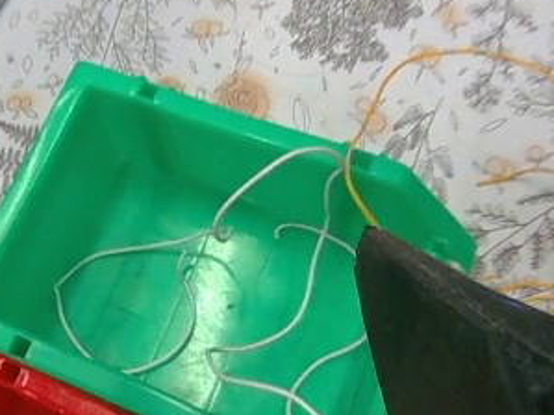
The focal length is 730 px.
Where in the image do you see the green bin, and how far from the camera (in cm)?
(130, 152), 33.9 cm

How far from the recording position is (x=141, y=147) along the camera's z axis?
12.95 inches

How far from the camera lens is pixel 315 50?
38.6cm

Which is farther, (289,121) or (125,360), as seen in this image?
(289,121)

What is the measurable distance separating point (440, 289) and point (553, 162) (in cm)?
27.8

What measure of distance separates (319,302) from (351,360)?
0.093ft

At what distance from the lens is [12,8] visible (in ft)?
1.294

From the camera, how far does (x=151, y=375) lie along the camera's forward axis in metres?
0.329

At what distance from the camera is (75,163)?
0.990 ft

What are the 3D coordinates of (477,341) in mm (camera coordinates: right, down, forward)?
(25, 17, 98)

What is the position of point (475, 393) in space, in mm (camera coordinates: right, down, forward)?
(25, 24, 99)

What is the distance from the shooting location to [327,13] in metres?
0.394

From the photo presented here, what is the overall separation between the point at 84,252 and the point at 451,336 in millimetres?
261

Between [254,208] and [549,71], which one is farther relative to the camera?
[549,71]

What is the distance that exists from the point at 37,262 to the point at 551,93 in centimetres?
26.1

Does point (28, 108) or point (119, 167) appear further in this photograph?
point (28, 108)

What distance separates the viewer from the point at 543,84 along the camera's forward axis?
14.99 inches

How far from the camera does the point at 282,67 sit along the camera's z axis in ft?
1.256

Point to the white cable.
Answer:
(221,236)
